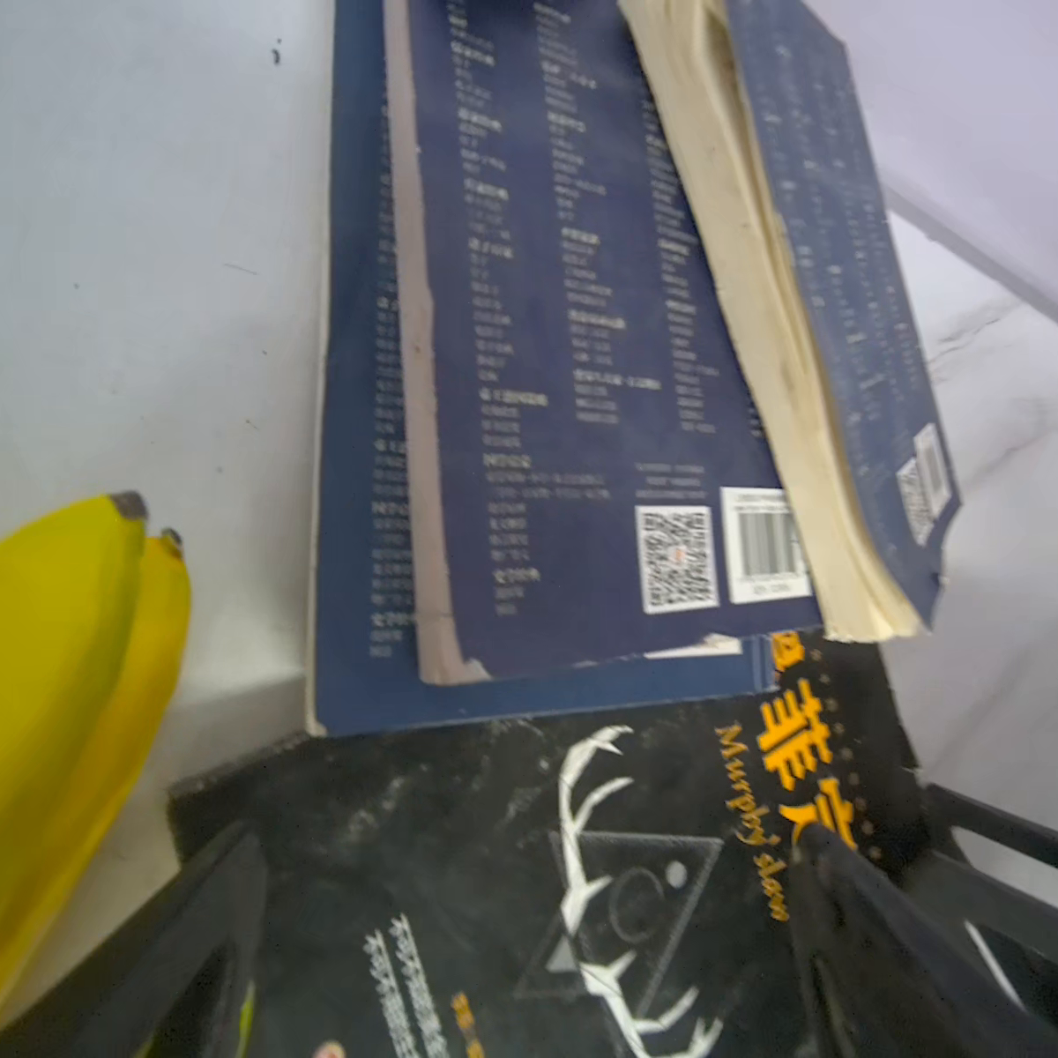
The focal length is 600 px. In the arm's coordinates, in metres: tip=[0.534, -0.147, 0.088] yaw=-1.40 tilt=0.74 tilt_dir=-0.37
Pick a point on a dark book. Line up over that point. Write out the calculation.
Dark book: at (528, 879)
Spot straight below the gripper: (429, 780)
Error right in the picture ≈ 0.027 m
Error up in the picture ≈ -0.025 m
Picture right, in the arm's axes = (cos(yaw), sin(yaw)) = (cos(-1.40), sin(-1.40)) = (0.170, -0.985)
Picture up, in the arm's axes = (-sin(yaw), cos(yaw)) = (0.985, 0.170)
Move = error right × picture right + error up × picture up = 0.027 × (0.170, -0.985) + (-0.025) × (0.985, 0.170) = (-0.020, -0.031) m
New position = tip + move = (0.534, -0.147) + (-0.020, -0.031) = (0.514, -0.178) m
Length of the move = √((-0.020)² + (-0.031)²) = 0.037 m
Lined up already (within 0.02 m)? 0.037 ≥ 0.02, so no
